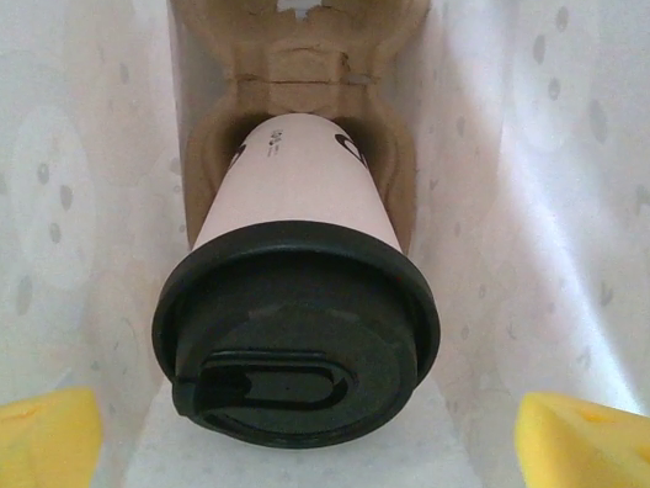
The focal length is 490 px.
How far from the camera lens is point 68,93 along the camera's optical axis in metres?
0.119

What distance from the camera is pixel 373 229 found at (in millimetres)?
146

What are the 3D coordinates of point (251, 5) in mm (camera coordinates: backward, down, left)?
(-224, -113, 35)

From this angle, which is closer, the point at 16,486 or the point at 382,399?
the point at 16,486

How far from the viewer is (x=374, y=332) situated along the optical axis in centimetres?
13.2

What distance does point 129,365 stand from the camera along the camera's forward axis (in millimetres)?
157

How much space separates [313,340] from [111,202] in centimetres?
7.4

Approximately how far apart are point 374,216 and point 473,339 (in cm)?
5.5

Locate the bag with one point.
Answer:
(35, 174)

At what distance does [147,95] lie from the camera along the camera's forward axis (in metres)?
0.171

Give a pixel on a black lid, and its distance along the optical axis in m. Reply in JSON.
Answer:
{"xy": [281, 334], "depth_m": 0.131}

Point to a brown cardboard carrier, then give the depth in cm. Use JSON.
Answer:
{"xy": [296, 43], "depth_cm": 21.4}

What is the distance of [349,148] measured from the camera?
0.664 feet

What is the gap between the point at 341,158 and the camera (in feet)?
0.611

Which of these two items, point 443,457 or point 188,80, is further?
point 188,80

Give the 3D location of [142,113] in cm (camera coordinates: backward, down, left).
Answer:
(-16.7, -4.6, 6.5)

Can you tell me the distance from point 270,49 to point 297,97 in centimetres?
2.4

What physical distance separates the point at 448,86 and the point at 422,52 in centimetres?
3.3

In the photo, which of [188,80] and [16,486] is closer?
[16,486]

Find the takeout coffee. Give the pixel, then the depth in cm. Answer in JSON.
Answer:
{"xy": [294, 185], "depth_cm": 15.8}

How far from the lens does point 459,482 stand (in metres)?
0.157
